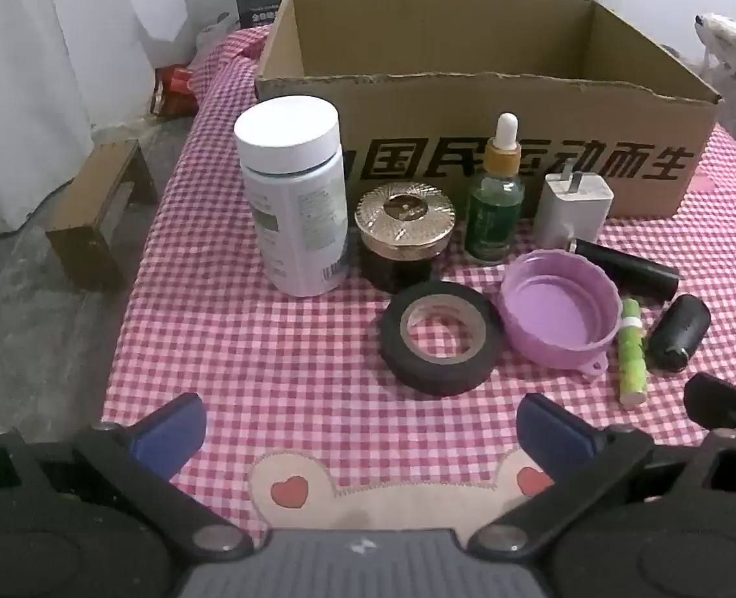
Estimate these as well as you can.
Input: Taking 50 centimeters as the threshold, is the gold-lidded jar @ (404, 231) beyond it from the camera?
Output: no
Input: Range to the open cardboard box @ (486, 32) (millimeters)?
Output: 402
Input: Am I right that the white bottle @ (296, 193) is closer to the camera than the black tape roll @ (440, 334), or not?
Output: yes
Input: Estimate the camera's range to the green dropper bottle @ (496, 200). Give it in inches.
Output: 10.1
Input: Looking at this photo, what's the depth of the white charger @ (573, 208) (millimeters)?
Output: 268
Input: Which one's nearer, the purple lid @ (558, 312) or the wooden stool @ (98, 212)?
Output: purple lid
